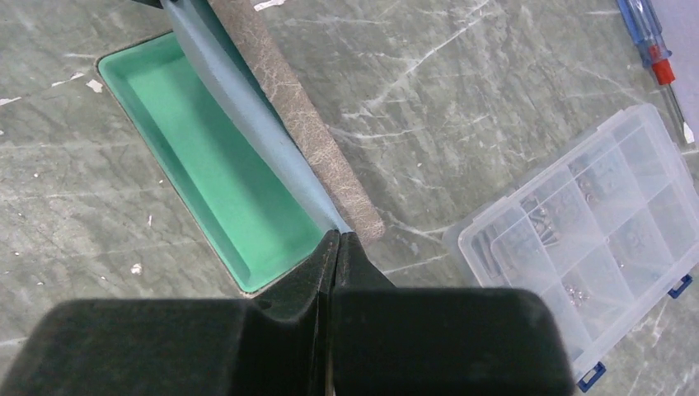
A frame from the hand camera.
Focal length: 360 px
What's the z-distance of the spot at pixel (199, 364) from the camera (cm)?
I'd say 3.0 centimetres.
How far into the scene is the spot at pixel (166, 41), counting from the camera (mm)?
214 millimetres, roughly.
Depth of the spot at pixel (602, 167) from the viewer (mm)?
The spot at pixel (602, 167) sits about 265 millimetres away.
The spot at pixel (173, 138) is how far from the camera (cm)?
Roughly 22.0 centimetres from the viewpoint.
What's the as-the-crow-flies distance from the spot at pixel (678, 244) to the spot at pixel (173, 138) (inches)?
About 15.2 inches, straight-line.
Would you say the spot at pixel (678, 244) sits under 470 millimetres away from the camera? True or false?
true
